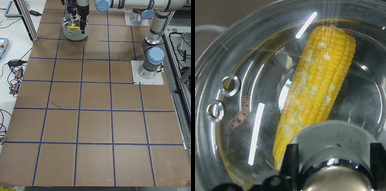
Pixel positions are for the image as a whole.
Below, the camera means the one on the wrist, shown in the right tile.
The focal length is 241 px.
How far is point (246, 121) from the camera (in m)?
0.262
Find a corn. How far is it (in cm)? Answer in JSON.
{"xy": [318, 84], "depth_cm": 23.1}
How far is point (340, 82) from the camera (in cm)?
23.9
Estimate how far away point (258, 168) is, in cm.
26.3
